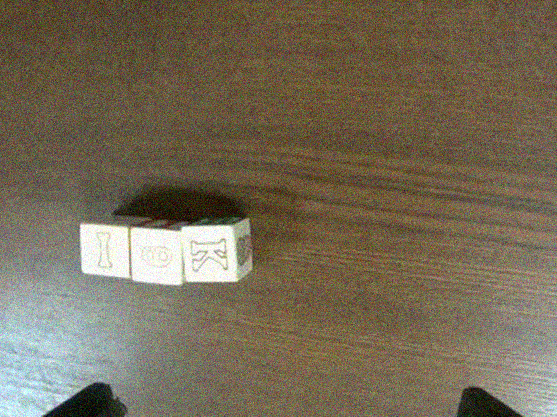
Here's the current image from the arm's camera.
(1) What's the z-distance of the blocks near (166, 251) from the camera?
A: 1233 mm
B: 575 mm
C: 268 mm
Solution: C
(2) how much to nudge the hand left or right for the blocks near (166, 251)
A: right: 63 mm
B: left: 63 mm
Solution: B
